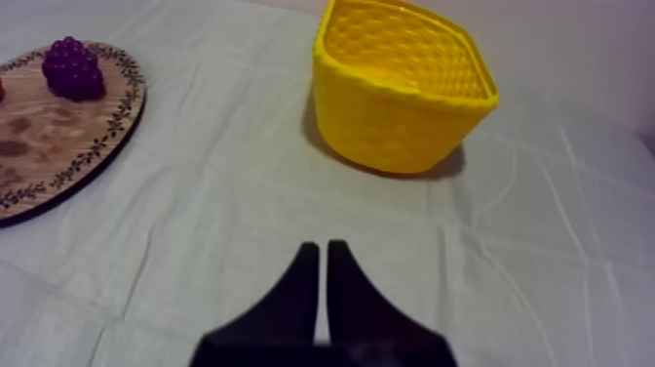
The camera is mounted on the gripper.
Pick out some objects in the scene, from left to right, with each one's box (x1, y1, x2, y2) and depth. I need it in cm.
round wooden board: [0, 42, 146, 226], 30.2 cm
white tablecloth: [0, 0, 655, 367], 35.5 cm
purple grape bunch: [42, 36, 105, 102], 32.8 cm
yellow plastic basket: [314, 0, 498, 174], 28.7 cm

